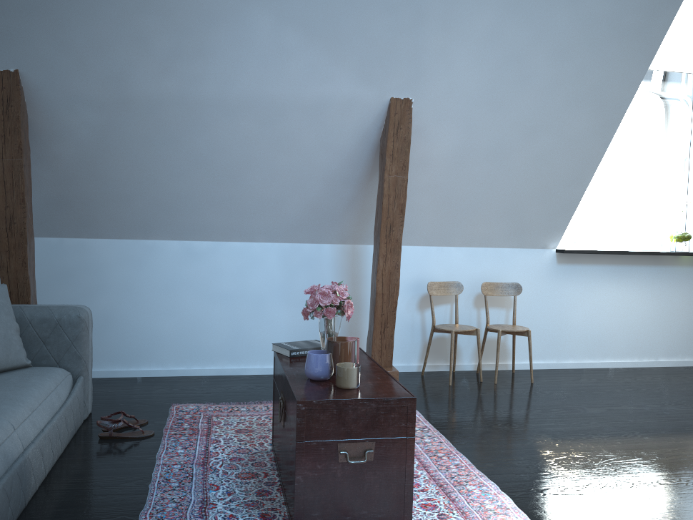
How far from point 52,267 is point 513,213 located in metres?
3.24

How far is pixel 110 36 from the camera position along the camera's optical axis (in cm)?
336

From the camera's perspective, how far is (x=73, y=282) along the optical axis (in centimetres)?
429

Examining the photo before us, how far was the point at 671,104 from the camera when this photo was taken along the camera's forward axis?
1030 cm

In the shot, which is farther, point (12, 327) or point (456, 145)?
point (456, 145)

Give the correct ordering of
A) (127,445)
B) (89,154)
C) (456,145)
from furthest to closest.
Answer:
(456,145)
(89,154)
(127,445)

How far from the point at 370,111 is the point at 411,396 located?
2159 millimetres

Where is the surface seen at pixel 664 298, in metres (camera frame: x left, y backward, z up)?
(-2.61, -5.19, -0.32)

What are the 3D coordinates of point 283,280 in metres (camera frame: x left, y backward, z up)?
(0.46, -4.56, -0.15)

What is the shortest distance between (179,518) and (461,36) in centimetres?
287

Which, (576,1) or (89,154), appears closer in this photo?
(576,1)

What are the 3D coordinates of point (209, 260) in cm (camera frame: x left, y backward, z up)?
(96, -445, 0)

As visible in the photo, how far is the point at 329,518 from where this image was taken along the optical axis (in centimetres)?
219

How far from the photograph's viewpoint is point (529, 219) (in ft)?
15.5

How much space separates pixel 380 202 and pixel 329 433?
209cm

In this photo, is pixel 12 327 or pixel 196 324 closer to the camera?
pixel 12 327

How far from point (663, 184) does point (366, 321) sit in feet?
60.1

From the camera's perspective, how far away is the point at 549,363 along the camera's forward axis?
16.4ft

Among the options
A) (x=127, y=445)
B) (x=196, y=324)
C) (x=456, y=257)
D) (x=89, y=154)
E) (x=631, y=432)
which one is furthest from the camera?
(x=456, y=257)

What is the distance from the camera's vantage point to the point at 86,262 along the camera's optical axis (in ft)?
14.1

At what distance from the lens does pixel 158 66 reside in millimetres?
3512

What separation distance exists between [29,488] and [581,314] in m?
4.09

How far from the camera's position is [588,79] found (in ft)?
12.9
